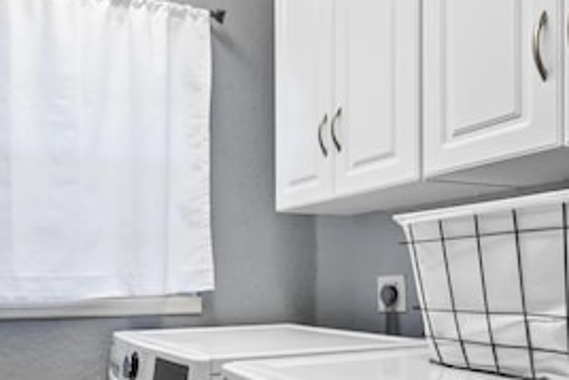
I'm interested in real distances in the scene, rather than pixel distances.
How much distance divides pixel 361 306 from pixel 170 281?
68 cm

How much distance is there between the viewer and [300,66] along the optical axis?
72.2 inches

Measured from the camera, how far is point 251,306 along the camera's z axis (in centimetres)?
199

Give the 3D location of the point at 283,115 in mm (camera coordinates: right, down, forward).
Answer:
(-22, -224, 1899)

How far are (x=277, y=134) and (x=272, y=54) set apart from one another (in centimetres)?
42

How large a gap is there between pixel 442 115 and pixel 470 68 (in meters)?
0.11

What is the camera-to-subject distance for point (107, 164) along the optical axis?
1.71 m

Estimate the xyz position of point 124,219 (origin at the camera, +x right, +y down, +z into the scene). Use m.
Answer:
(-0.51, 0.10, 1.71)

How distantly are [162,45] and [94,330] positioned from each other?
3.10ft

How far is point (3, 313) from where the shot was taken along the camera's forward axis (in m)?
1.49

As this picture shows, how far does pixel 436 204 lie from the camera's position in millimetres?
1802

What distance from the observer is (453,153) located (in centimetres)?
133

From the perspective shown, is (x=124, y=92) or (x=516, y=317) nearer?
(x=516, y=317)

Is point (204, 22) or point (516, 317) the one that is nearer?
point (516, 317)

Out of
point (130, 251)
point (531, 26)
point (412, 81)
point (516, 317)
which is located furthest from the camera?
point (130, 251)

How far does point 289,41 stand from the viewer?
190cm

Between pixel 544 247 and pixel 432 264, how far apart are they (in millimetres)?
220

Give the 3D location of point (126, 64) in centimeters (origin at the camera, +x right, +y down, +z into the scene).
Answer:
(-51, -39, 180)

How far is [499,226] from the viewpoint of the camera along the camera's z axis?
996mm

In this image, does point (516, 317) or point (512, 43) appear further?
point (512, 43)

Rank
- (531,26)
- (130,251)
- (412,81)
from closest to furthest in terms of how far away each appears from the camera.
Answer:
(531,26)
(412,81)
(130,251)

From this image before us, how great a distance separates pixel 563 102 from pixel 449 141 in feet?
0.82

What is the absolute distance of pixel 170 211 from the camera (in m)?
1.81
